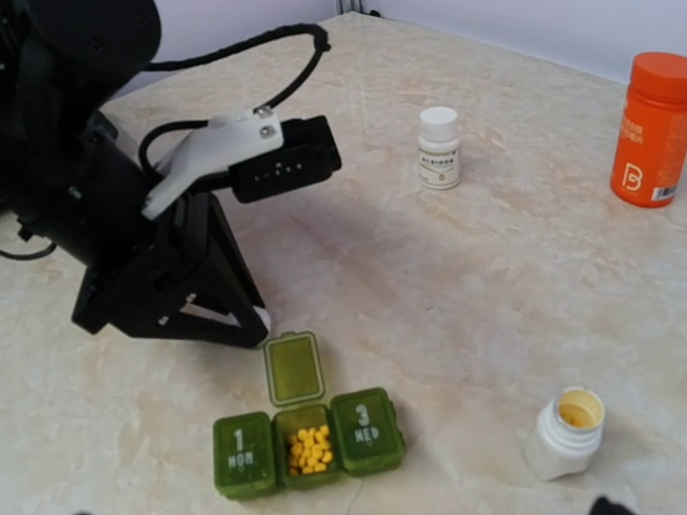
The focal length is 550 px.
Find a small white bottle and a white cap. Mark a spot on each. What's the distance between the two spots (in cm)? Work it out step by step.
Small white bottle: pixel (437, 142), depth ≈ 40.7 cm
White cap: pixel (437, 120), depth ≈ 39.9 cm
Difference across the image ≈ 1.5 cm
Depth difference = 40.7 - 39.9 = 0.8 cm
Distance = sqrt(difference across the image^2 + depth difference^2) = sqrt(1.5^2 + 0.8^2) = 1.7 cm
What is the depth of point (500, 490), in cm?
24.0
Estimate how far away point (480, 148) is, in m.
0.475
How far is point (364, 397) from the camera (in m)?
0.261
